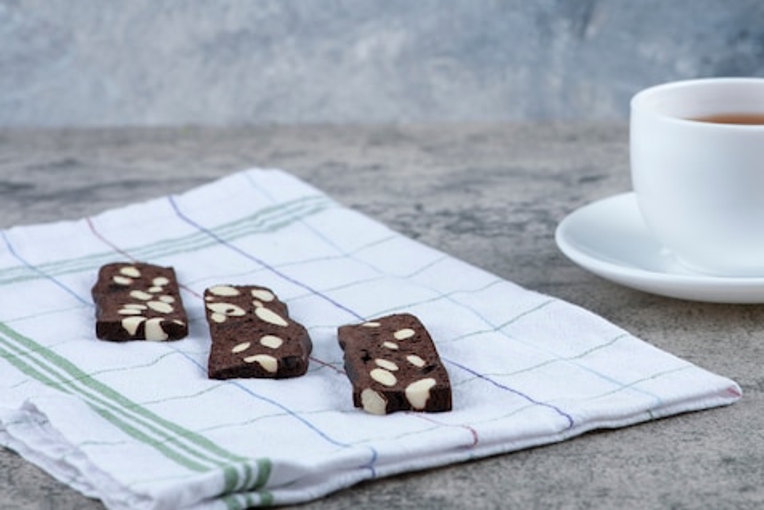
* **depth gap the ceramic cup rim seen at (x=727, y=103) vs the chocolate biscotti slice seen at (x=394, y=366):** 150 mm
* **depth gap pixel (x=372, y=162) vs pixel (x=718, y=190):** 271 mm
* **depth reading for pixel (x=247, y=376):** 766 mm
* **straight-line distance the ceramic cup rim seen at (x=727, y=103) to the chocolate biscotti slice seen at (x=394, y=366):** 219 mm
